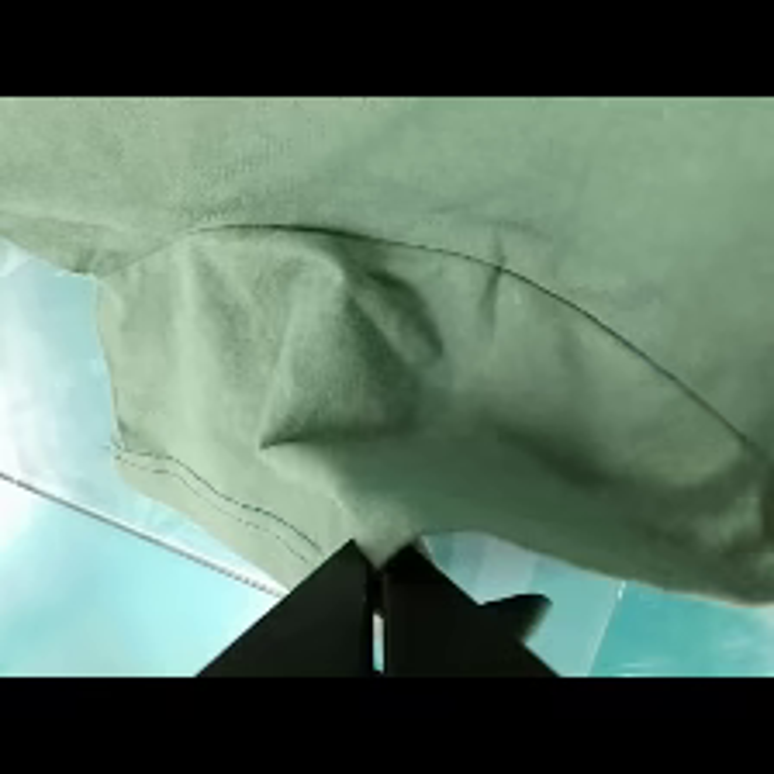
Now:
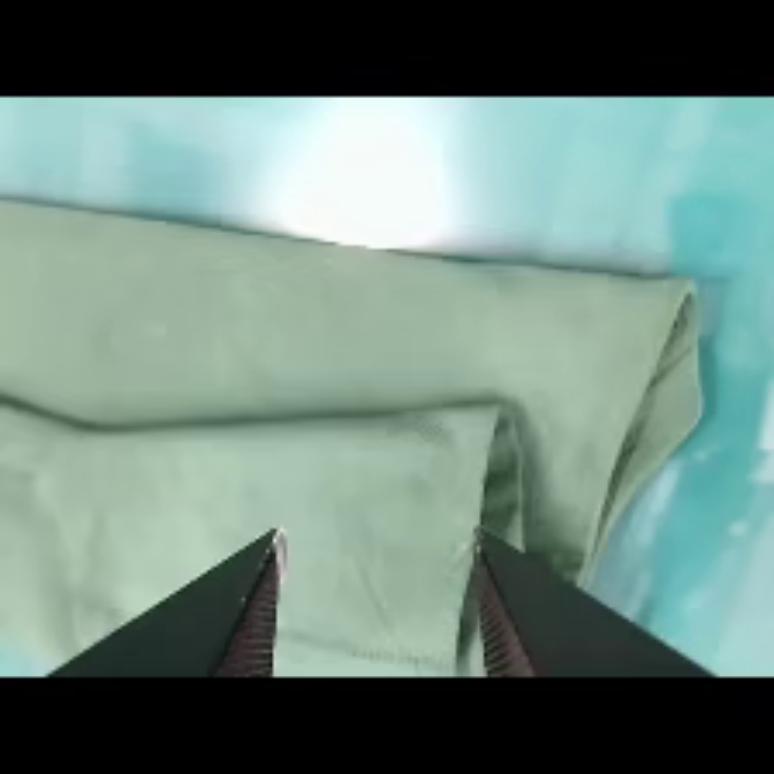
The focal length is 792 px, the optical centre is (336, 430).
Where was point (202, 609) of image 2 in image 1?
on the gripper
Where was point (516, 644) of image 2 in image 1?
on the gripper
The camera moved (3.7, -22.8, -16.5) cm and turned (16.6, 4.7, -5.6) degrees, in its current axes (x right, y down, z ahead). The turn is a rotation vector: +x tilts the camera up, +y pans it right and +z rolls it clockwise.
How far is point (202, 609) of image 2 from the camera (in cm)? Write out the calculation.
Match in image 1: it moves with the camera, so can't triangulate
Depth by eye ~ 12.6 cm
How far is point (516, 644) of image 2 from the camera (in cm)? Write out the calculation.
Match in image 1: it moves with the camera, so can't triangulate
Depth by eye ~ 13.2 cm
